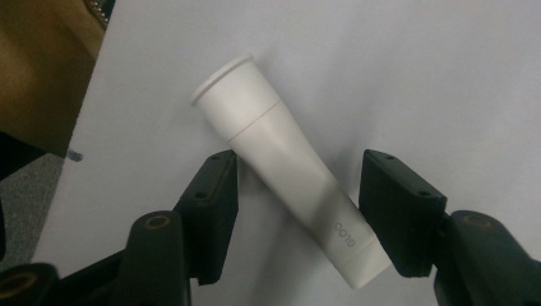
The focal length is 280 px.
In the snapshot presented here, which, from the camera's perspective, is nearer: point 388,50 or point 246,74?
point 246,74

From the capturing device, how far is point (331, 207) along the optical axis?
8.3cm

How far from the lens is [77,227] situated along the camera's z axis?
11.7 cm

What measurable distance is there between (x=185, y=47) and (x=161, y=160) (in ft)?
0.15

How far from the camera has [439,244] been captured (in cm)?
6.1

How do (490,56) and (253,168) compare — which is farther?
(490,56)

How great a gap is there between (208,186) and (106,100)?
66 millimetres

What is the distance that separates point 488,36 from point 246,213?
11.8 centimetres

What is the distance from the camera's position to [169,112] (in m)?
0.11

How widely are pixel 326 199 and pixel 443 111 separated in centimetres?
6.7

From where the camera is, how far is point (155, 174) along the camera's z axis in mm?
114

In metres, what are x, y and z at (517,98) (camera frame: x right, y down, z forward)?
(0.099, -0.022, 0.111)

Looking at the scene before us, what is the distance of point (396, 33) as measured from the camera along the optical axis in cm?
10.5

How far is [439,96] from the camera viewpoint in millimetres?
110

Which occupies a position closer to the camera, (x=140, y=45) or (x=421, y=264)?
(x=421, y=264)

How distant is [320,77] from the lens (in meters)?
0.11

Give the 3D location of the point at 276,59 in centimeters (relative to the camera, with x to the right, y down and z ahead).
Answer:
(0.2, -3.6, 10.6)

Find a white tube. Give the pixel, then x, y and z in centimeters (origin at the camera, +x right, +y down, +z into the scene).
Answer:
(287, 177), at (0.5, 0.8, 8.7)
